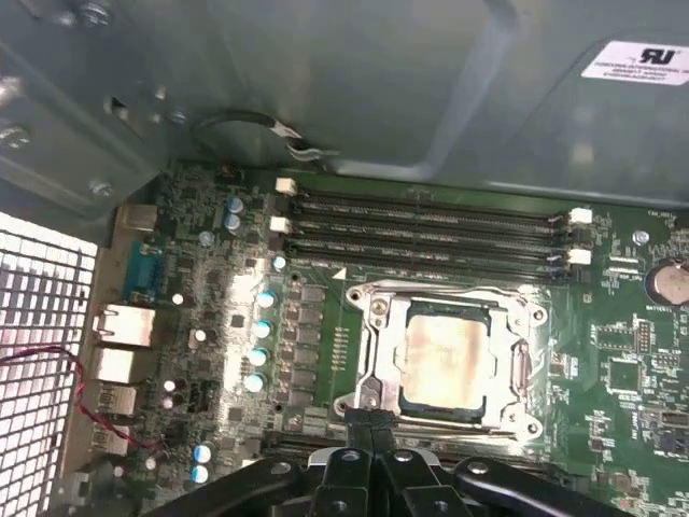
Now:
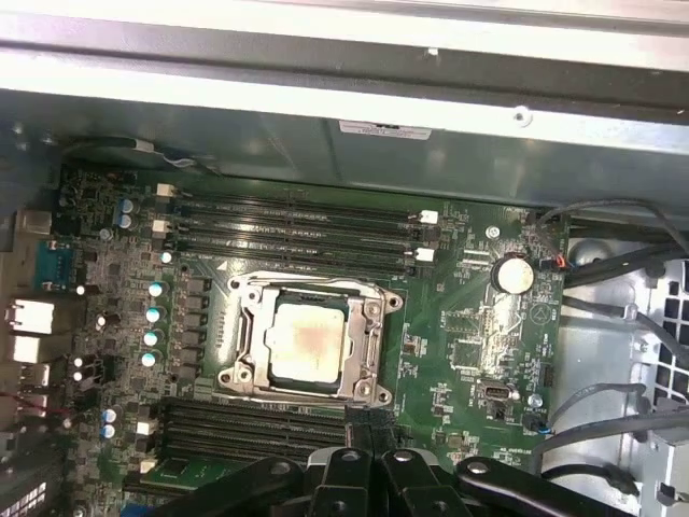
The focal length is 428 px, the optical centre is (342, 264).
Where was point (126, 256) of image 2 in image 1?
[228, 263]
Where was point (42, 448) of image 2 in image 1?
[109, 499]
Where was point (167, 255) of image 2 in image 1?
[281, 260]
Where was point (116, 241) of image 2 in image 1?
[217, 246]
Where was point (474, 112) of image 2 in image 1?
out of view
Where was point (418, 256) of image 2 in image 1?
[571, 260]
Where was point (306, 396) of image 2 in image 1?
[442, 428]
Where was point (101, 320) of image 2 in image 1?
[201, 334]
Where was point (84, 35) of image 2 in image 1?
out of view
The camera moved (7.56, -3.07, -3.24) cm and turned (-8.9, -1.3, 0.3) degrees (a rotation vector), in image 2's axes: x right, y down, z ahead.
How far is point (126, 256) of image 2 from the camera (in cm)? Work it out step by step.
In image 1: (228, 263)
Lens distortion: small
With the camera's turn undone = (228, 263) rotated by (8.9, 1.3, -0.3) degrees = (237, 197)
Shift in x = 237 - 126 = 111 px
Pixels from centre = 237 - 342 = -105 px
Depth = (focal length * move right - pixels from centre * move ahead) / shift = (428 * 7.56 - (-105) * (-3.24)) / 111 = (3235.68 - 340.2) / 111 = 2895.48 / 111 = 26.1 cm
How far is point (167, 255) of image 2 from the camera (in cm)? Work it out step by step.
In image 1: (281, 260)
Lens distortion: small
With the camera's turn undone = (281, 260) rotated by (8.9, 1.3, -0.3) degrees = (290, 193)
Shift in x = 290 - 167 = 123 px
Pixels from centre = 290 - 342 = -52 px
Depth = (focal length * move right - pixels from centre * move ahead) / shift = (428 * 7.56 - (-52) * (-3.24)) / 123 = (3235.68 - 168.48) / 123 = 3067.2 / 123 = 24.9 cm
